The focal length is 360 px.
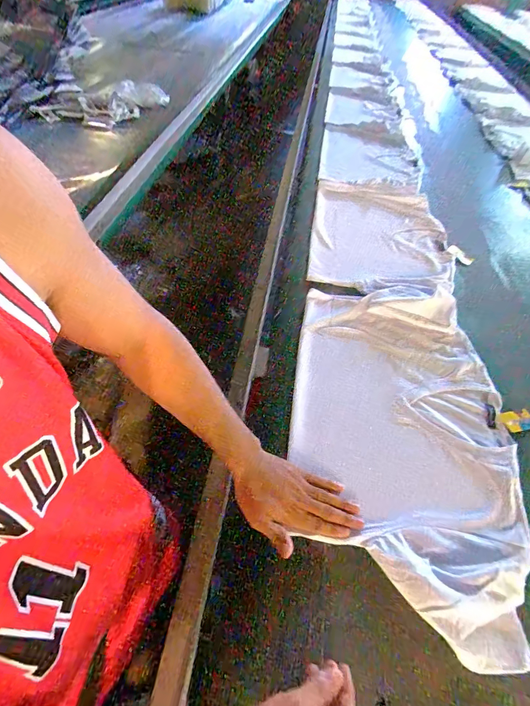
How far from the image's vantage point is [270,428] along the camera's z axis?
0.707 meters

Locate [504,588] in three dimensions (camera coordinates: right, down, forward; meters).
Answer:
(0.303, 0.297, 0.464)

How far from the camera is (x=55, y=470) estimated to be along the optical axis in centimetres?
26.5

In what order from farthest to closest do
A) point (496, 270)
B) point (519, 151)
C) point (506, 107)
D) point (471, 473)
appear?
point (506, 107)
point (519, 151)
point (496, 270)
point (471, 473)

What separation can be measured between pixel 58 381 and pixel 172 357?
0.228m

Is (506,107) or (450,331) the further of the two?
(506,107)

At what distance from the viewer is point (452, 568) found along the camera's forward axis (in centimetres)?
49.0

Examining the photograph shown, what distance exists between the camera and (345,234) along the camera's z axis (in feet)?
3.333

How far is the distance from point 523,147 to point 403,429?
1566 millimetres

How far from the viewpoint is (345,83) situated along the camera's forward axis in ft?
6.487

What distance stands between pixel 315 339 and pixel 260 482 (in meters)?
0.349

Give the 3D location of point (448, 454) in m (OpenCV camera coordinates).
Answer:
(0.306, 0.169, 0.609)

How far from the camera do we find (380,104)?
71.57 inches

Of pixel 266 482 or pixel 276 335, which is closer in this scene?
pixel 266 482

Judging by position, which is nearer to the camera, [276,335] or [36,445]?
[36,445]

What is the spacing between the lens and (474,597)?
0.455 meters

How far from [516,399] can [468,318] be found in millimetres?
246

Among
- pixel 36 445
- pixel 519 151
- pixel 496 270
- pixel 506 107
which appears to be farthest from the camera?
pixel 506 107

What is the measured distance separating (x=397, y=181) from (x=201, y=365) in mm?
1103

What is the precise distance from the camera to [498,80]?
2022mm

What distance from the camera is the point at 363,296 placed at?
0.835m

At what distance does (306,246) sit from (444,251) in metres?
0.392

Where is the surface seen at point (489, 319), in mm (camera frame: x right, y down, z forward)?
(616, -93, 995)
